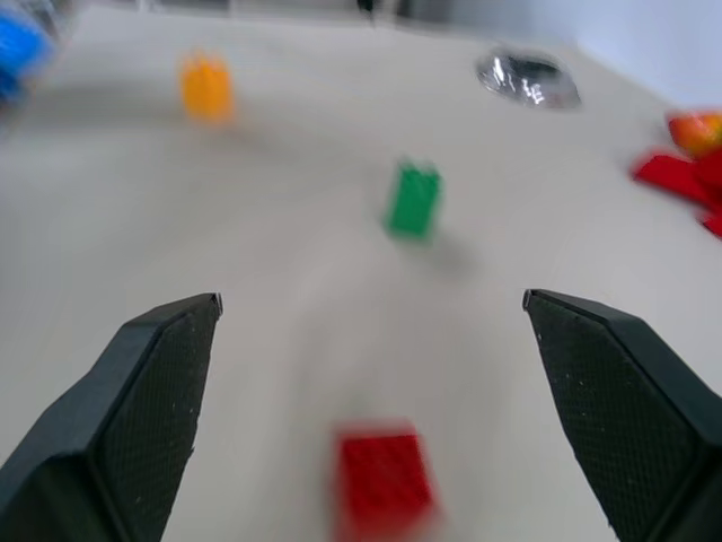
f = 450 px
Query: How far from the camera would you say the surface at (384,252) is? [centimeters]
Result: 30.4 cm
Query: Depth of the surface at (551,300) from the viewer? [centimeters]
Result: 9.3 cm
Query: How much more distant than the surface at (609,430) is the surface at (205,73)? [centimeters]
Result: 28.7 cm
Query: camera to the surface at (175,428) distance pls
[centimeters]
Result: 7.5 cm
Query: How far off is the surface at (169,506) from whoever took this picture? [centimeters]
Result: 7.2 cm
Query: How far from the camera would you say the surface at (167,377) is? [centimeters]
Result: 7.3 cm
